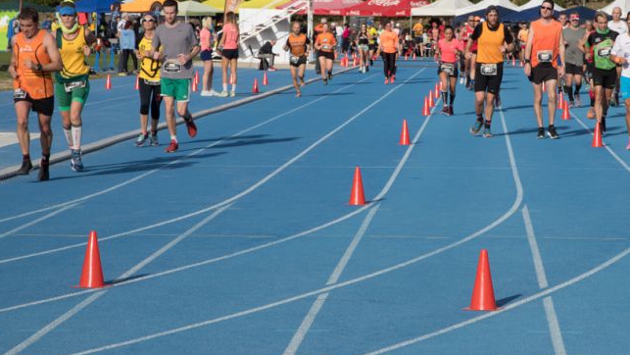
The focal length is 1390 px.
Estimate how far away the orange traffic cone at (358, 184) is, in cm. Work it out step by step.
Opposite edges: (357, 166), (357, 206)
Actual size ≈ 39.3 cm
Size in the image = 206 - 166 = 40 px
Depth = focal length · actual size / size in the image = 1390 · 39.3 / 40 = 1365.7 cm
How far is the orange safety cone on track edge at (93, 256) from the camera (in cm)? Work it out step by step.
Opposite edges: (92, 230), (91, 289)
Actual size ≈ 39.7 cm
Size in the image = √((92 - 91)² + (289 - 230)²) = 59 px
Depth = focal length · actual size / size in the image = 1390 · 39.7 / 59 = 935.3 cm
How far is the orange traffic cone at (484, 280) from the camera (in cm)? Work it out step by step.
Opposite edges: (486, 249), (474, 311)
Actual size ≈ 39.6 cm
Size in the image = √((486 - 474)² + (311 - 249)²) = 63 px
Depth = focal length · actual size / size in the image = 1390 · 39.6 / 63 = 873.7 cm
